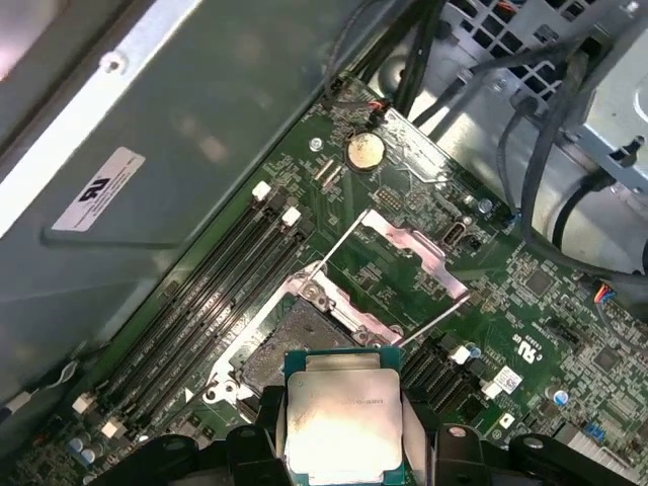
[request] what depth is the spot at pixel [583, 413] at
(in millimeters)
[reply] 226 mm
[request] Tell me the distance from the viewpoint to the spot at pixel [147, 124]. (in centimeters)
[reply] 11.1 cm
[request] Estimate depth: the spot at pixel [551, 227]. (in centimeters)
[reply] 23.6 cm
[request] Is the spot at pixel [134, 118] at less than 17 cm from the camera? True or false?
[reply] true
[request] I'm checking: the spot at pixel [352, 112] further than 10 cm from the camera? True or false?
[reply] true
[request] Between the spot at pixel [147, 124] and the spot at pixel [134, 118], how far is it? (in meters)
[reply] 0.008 m
